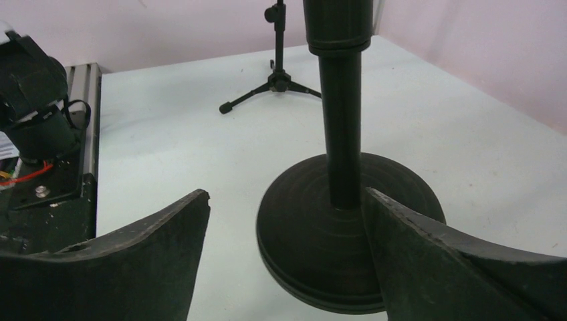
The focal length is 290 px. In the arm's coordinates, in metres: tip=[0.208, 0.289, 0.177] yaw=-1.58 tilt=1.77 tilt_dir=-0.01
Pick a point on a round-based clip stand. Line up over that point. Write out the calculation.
Round-based clip stand: pixel (313, 247)
Going straight down, the gripper lands at: (283, 232)
Error right in the picture ≈ 0.017 m
Error up in the picture ≈ -0.012 m
Picture right, in the arm's axes = (cos(yaw), sin(yaw)) = (cos(-1.58), sin(-1.58)) = (-0.009, -1.000)
Picture up, in the arm's axes = (-sin(yaw), cos(yaw)) = (1.000, -0.009)
Move = error right × picture right + error up × picture up = 0.017 × (-0.009, -1.000) + (-0.012) × (1.000, -0.009) = (-0.012, -0.017) m
Target = tip + move = (0.208, 0.289) + (-0.012, -0.017) = (0.196, 0.272) m
Length of the move = √((-0.012)² + (-0.017)²) = 0.021 m
Lined up to begin with (within 0.02 m)? 0.021 ≥ 0.02, so no
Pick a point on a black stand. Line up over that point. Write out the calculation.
Black stand: pixel (280, 83)
Going straight down, the gripper lands at: (283, 232)
Error right in the picture ≈ -0.007 m
Error up in the picture ≈ 0.382 m
Picture right, in the arm's axes = (cos(yaw), sin(yaw)) = (cos(-1.58), sin(-1.58)) = (-0.009, -1.000)
Picture up, in the arm's axes = (-sin(yaw), cos(yaw)) = (1.000, -0.009)
Move = error right × picture right + error up × picture up = -0.007 × (-0.009, -1.000) + 0.382 × (1.000, -0.009) = (0.382, 0.004) m
Target = tip + move = (0.208, 0.289) + (0.382, 0.004) = (0.590, 0.293) m
Length of the move = √(0.382² + 0.004²) = 0.382 m
Lined up to begin with (within 0.02 m)? 0.382 ≥ 0.02, so no
